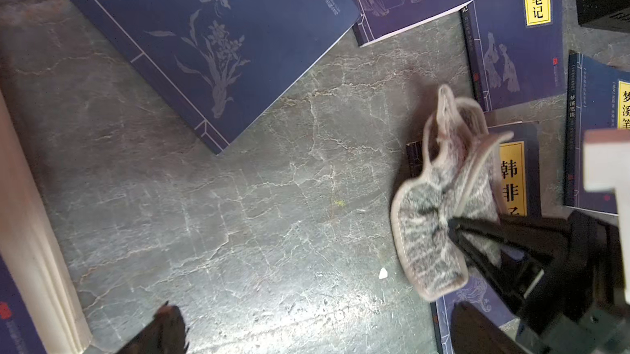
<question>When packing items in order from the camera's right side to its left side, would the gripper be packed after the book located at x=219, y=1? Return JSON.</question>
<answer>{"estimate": "no"}</answer>
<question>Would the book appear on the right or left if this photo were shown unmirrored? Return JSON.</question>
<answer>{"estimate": "left"}</answer>
